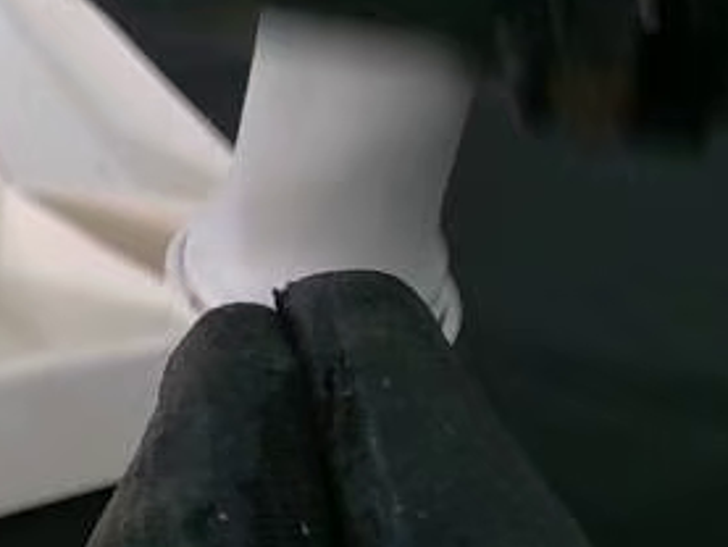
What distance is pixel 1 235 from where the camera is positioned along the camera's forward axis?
0.196 meters

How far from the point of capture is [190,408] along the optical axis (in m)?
0.075

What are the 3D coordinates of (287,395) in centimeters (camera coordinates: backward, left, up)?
(-7.7, 0.6, -0.9)

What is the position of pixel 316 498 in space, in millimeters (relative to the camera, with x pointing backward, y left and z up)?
(-69, 3, -14)

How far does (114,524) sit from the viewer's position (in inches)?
2.67

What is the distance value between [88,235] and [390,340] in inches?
4.94

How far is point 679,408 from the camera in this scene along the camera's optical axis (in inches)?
9.85

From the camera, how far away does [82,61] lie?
270 millimetres

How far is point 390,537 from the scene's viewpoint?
0.064 meters

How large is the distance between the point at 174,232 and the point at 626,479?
104mm

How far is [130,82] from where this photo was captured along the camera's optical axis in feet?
0.822

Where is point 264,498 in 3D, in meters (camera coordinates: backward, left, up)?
(-0.066, 0.006, -0.014)

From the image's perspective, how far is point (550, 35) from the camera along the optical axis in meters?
0.140

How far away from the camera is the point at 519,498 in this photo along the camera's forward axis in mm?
66
